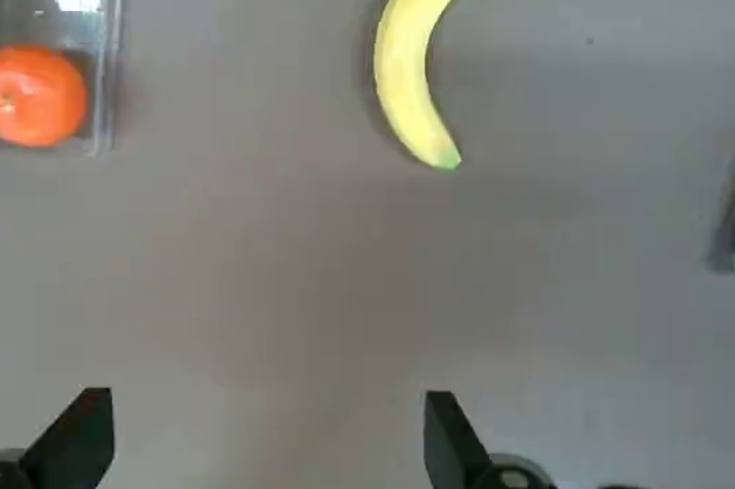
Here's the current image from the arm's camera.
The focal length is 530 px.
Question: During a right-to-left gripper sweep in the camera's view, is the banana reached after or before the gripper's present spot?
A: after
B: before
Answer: B

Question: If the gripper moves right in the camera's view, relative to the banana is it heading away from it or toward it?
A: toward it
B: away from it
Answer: A

